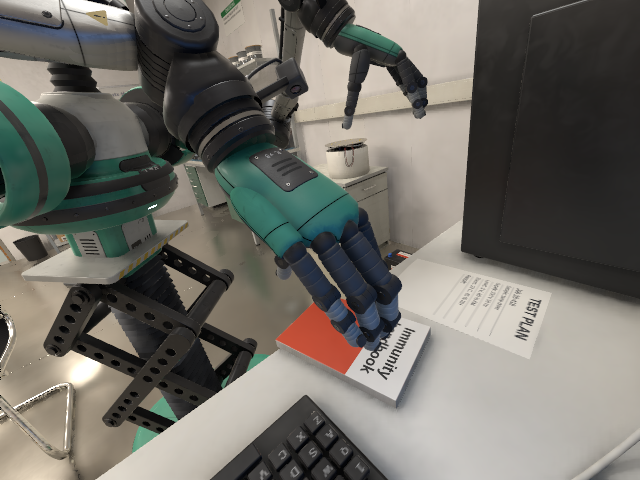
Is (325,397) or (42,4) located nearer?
(42,4)

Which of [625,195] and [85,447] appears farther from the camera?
[85,447]

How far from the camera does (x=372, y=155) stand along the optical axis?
7.229 ft

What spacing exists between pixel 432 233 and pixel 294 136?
1.622m

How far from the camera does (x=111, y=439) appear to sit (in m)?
1.177

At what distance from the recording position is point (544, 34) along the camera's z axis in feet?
1.079

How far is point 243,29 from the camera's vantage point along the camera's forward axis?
285.3cm

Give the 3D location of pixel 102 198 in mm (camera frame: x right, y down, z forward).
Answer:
(-376, -72, 472)

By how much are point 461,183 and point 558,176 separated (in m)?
1.520

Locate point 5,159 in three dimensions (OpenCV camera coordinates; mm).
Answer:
(-364, -93, 316)

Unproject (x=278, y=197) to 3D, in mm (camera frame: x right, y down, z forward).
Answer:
(-27, -28, 177)

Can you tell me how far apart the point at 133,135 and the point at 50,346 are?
0.521 meters

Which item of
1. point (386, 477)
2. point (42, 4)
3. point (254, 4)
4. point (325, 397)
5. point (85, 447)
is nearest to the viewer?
point (42, 4)

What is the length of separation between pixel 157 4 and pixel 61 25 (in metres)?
0.054

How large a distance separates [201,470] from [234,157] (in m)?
0.299

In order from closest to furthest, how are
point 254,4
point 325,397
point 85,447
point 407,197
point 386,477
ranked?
point 386,477 → point 325,397 → point 85,447 → point 407,197 → point 254,4

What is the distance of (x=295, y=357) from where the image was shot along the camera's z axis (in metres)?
0.374

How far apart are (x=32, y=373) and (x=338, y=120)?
2690 millimetres

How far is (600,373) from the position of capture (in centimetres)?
29.2

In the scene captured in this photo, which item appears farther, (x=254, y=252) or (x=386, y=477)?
(x=254, y=252)

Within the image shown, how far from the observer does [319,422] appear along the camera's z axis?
0.888 ft

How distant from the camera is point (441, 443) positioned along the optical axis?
0.257 m

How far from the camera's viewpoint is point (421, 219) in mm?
2083
